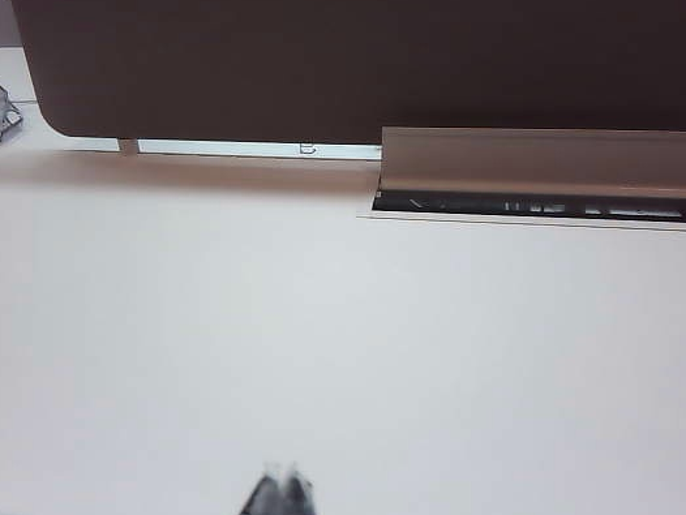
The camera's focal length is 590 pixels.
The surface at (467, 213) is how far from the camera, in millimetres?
I'd estimate 540 millimetres.
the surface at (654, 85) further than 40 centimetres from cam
yes
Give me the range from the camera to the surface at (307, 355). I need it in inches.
The depth is 14.5 inches.
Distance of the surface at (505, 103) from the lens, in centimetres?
Its depth is about 57.9 centimetres.
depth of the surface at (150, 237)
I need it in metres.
It's 0.521 metres away.
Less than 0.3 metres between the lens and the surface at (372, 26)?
no
